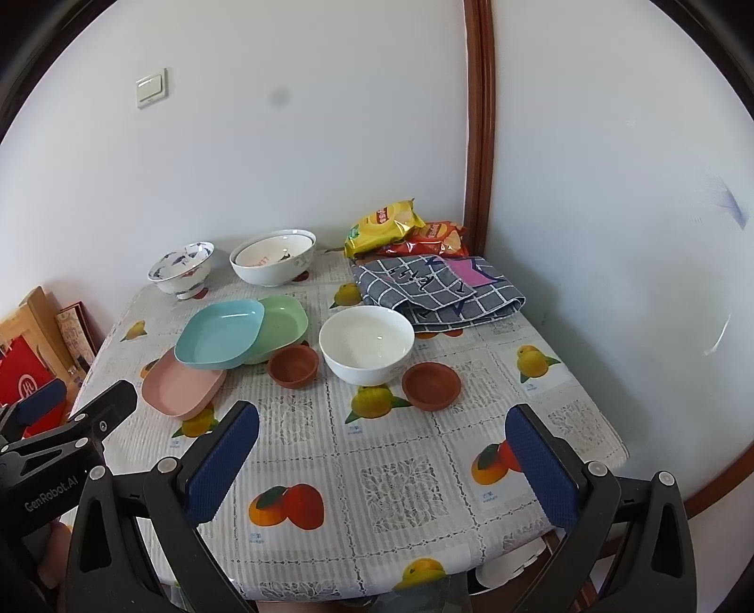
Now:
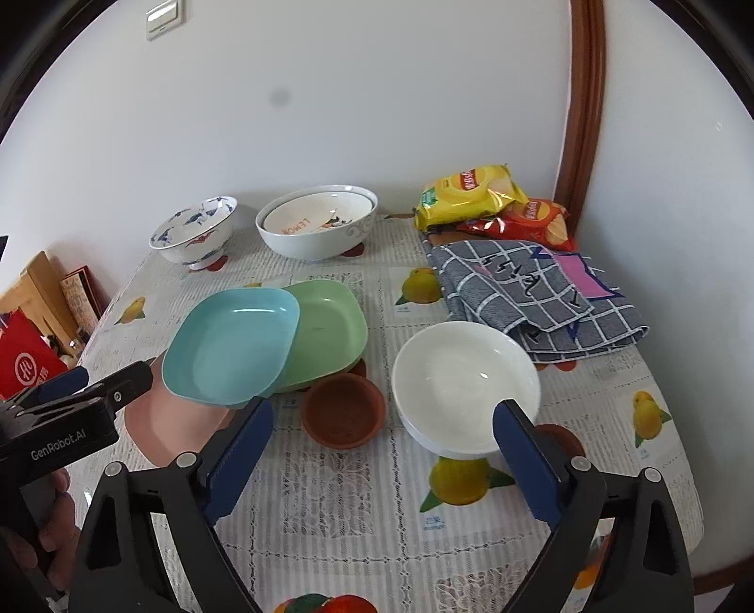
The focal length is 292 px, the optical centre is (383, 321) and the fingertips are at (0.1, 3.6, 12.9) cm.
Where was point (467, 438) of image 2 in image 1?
[368, 370]
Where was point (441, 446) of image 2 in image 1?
[354, 376]
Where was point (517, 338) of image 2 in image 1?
[409, 315]
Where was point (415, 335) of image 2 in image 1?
[332, 317]
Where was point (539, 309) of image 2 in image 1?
[429, 297]
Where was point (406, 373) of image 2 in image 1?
[328, 338]
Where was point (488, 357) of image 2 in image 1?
[382, 326]
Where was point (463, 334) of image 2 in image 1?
[365, 313]
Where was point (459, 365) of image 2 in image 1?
[365, 334]
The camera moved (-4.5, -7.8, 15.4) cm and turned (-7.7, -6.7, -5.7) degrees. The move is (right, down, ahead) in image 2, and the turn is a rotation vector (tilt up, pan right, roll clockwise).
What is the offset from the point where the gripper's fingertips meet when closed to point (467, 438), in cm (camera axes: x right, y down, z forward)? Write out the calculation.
Match in image 1: (368, 370)
Lens distortion: too large to triangulate
Depth by eye ≈ 20.6 cm
Right of the camera ≈ 6.5 cm
Down from the camera ≈ 9.0 cm
Offset = (right, down, depth) - fingertips = (6.5, 9.0, 20.6) - (0.1, 3.6, 12.9) = (6.4, 5.4, 7.7) cm
Is that point where the fingertips would close? no
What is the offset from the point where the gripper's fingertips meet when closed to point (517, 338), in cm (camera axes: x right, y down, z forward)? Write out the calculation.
Match in image 1: (409, 315)
Lens distortion: too large to triangulate
Depth by eye ≈ 28.2 cm
Right of the camera ≈ 14.1 cm
Down from the camera ≈ 1.7 cm
Offset = (right, down, depth) - fingertips = (14.1, 1.7, 28.2) - (0.1, 3.6, 12.9) = (14.0, -1.9, 15.3) cm
Is that point where the fingertips would close? no
